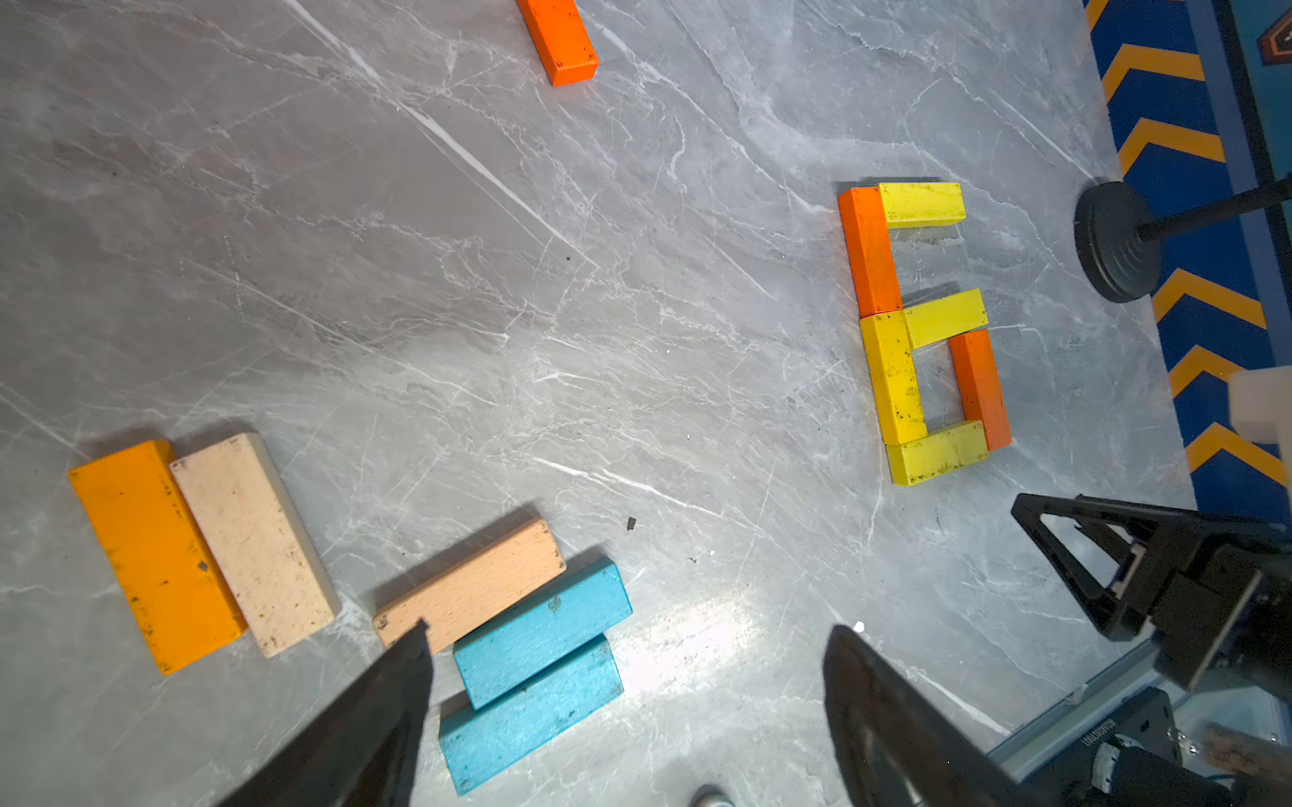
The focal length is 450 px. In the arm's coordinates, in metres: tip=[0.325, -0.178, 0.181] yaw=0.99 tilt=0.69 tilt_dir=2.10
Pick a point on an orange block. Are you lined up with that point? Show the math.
Orange block: pixel (971, 346)
Going straight down, the gripper lands at: (533, 539)
Offset right in the image ≈ 0.343 m
Offset up in the image ≈ 0.123 m
Image right, in the arm's axes = (cos(yaw), sin(yaw)) = (cos(0.99), sin(0.99)) = (0.549, 0.836)
Image up, in the arm's axes = (-sin(yaw), cos(yaw)) = (-0.836, 0.549)
Move = offset right × image right + offset up × image up = 0.343 × (0.549, 0.836) + 0.123 × (-0.836, 0.549) = (0.085, 0.354) m
Goal = tip + move = (0.325, -0.178) + (0.085, 0.354) = (0.410, 0.176) m
Distance to move = √(0.085² + 0.354²) = 0.364 m
Lined up (within 0.02 m)? 0.364 ≥ 0.02, so no
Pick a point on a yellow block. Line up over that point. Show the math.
Yellow block: pixel (890, 360)
Going straight down, the gripper lands at: (533, 539)
Offset right in the image ≈ 0.255 m
Offset up in the image ≈ 0.106 m
Image right, in the arm's axes = (cos(yaw), sin(yaw)) = (cos(0.99), sin(0.99)) = (0.549, 0.836)
Image up, in the arm's axes = (-sin(yaw), cos(yaw)) = (-0.836, 0.549)
Move = offset right × image right + offset up × image up = 0.255 × (0.549, 0.836) + 0.106 × (-0.836, 0.549) = (0.051, 0.271) m
Goal = tip + move = (0.325, -0.178) + (0.051, 0.271) = (0.376, 0.093) m
Distance to move = √(0.051² + 0.271²) = 0.276 m
Lined up already (within 0.02 m)? 0.276 ≥ 0.02, so no
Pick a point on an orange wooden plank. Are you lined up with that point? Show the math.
Orange wooden plank: pixel (858, 203)
Going straight down, the gripper lands at: (533, 539)
Offset right in the image ≈ 0.231 m
Offset up in the image ≈ 0.215 m
Image right, in the arm's axes = (cos(yaw), sin(yaw)) = (cos(0.99), sin(0.99)) = (0.549, 0.836)
Image up, in the arm's axes = (-sin(yaw), cos(yaw)) = (-0.836, 0.549)
Move = offset right × image right + offset up × image up = 0.231 × (0.549, 0.836) + 0.215 × (-0.836, 0.549) = (-0.053, 0.311) m
Goal = tip + move = (0.325, -0.178) + (-0.053, 0.311) = (0.272, 0.133) m
Distance to move = √((-0.053)² + 0.311²) = 0.315 m
Lined up (within 0.02 m)? 0.315 ≥ 0.02, so no
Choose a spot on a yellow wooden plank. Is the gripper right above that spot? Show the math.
Yellow wooden plank: pixel (926, 458)
Going straight down, the gripper lands at: (533, 539)
Offset right in the image ≈ 0.285 m
Offset up in the image ≈ 0.040 m
Image right, in the arm's axes = (cos(yaw), sin(yaw)) = (cos(0.99), sin(0.99)) = (0.549, 0.836)
Image up, in the arm's axes = (-sin(yaw), cos(yaw)) = (-0.836, 0.549)
Move = offset right × image right + offset up × image up = 0.285 × (0.549, 0.836) + 0.040 × (-0.836, 0.549) = (0.123, 0.260) m
Goal = tip + move = (0.325, -0.178) + (0.123, 0.260) = (0.448, 0.082) m
Distance to move = √(0.123² + 0.260²) = 0.288 m
Lined up (within 0.02 m)? 0.288 ≥ 0.02, so no
